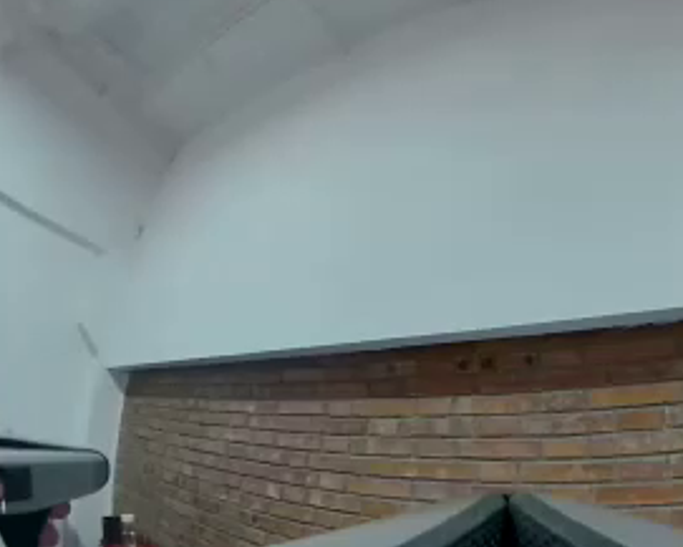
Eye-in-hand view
Estimate the camera's range to the surface at (543, 36).
Answer: Approx. 1154 mm
Order the surface at (311, 167) and the surface at (281, 444) by distance to the camera: which is closest?
Answer: The surface at (281, 444)
In this picture, how far from the camera is the surface at (417, 439)?
Answer: Approx. 991 mm
What depth does the camera see the surface at (669, 41) at?
Answer: Approx. 801 mm
quick q: the surface at (497, 79) under 700 mm from the cam? Write 1 for yes and 0 for no.
Answer: 0
Length of the straight line joining the surface at (669, 41) and the surface at (497, 79)?
Answer: Approx. 590 mm
Work out how far the surface at (543, 36) is from the surface at (311, 167).
Answer: Approx. 1043 mm
How long would a straight line from the surface at (359, 207) to the surface at (281, 444) be?
Answer: Approx. 864 mm
